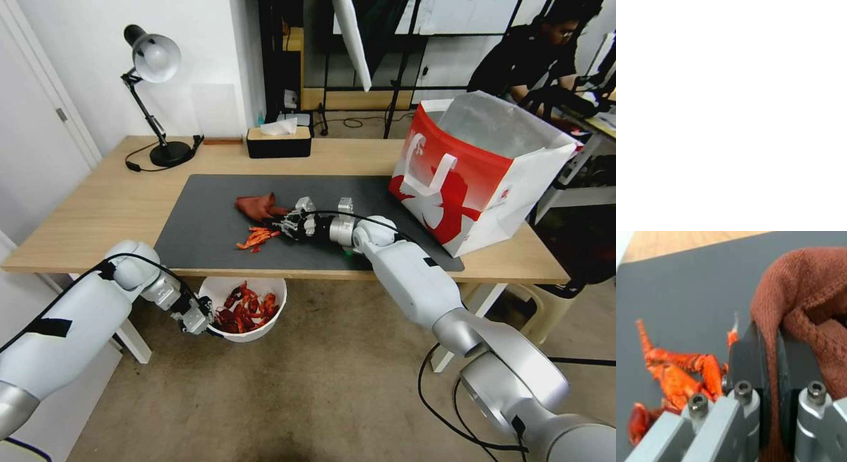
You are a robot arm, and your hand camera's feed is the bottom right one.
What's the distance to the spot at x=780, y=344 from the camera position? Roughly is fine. ~4 inches
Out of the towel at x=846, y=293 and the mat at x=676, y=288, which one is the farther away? the mat
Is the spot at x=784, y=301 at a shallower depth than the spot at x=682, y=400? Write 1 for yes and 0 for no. 1
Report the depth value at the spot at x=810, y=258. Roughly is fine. ~5 inches
